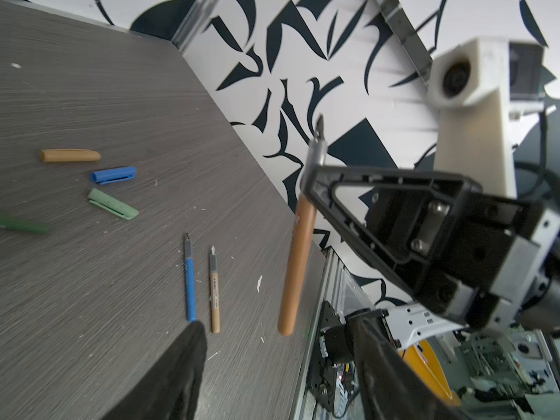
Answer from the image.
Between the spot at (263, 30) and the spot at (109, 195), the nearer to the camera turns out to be the spot at (109, 195).
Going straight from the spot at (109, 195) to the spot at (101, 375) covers one hundred ninety-five millimetres.
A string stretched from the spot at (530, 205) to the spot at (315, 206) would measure ninety-nine millimetres.
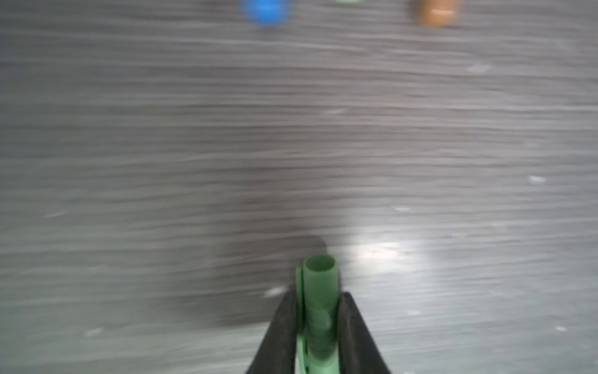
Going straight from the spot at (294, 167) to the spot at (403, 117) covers forty-five millimetres.
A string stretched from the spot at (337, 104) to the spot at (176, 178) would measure sixty-three millimetres.
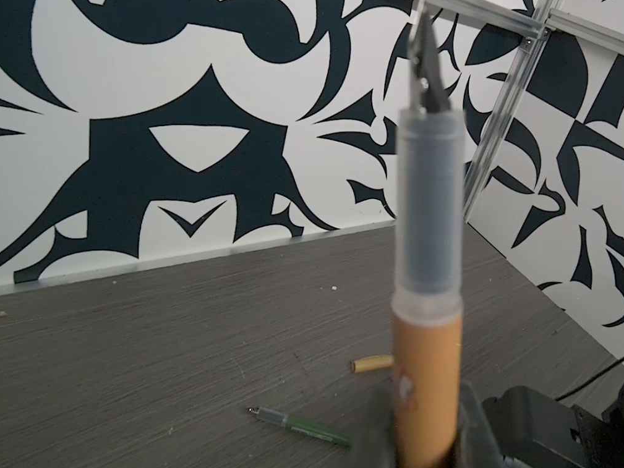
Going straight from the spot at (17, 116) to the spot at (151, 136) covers one hundred eighteen millimetres.
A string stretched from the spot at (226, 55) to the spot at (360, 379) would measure four hundred six millimetres.
